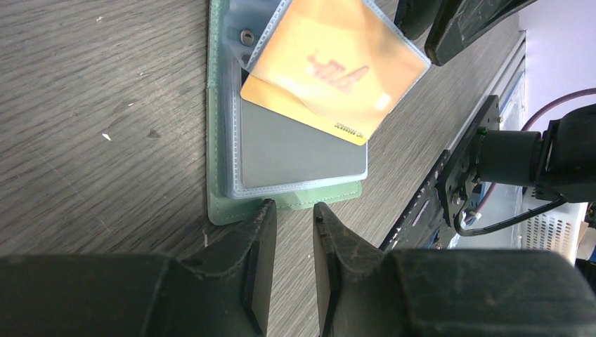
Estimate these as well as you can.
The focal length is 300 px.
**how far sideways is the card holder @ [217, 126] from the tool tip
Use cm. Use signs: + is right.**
-3.1

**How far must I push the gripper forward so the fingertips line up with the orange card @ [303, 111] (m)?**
0.027

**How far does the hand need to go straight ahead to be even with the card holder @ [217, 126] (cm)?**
1.2

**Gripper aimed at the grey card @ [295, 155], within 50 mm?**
yes

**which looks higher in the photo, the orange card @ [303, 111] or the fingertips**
the orange card @ [303, 111]

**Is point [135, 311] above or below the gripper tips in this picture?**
below

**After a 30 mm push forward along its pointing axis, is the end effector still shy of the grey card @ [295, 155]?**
no

